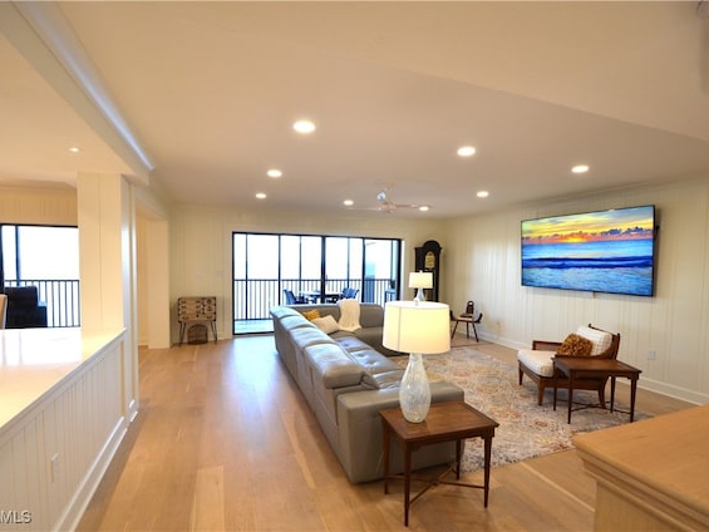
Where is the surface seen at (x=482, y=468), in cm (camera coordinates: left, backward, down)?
(-91, -243, 145)

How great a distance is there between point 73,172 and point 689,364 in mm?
6345

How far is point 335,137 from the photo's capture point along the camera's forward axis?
2.53 metres

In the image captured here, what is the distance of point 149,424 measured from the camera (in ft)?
9.55

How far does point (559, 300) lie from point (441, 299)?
9.11ft

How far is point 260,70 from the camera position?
163 centimetres

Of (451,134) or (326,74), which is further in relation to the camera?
(451,134)

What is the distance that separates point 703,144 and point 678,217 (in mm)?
1504

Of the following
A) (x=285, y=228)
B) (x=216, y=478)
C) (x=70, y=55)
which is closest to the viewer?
(x=70, y=55)

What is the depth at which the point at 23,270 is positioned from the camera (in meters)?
5.04

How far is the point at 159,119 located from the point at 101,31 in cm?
92

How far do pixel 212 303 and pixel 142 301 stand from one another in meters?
1.12

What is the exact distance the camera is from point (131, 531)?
1787 mm

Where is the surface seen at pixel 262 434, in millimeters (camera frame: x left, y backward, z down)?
(779, -2812, 1426)

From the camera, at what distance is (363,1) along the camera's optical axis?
3.25ft

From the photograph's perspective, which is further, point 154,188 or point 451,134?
point 154,188

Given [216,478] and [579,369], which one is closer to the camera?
[216,478]

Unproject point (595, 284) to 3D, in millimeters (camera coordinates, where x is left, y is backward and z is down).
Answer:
(-3158, -4478, 236)

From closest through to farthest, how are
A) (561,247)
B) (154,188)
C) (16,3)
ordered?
(16,3) → (154,188) → (561,247)

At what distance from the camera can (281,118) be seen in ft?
7.14

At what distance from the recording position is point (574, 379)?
3.26m

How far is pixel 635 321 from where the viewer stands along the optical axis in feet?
13.8

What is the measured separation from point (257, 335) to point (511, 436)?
15.6ft
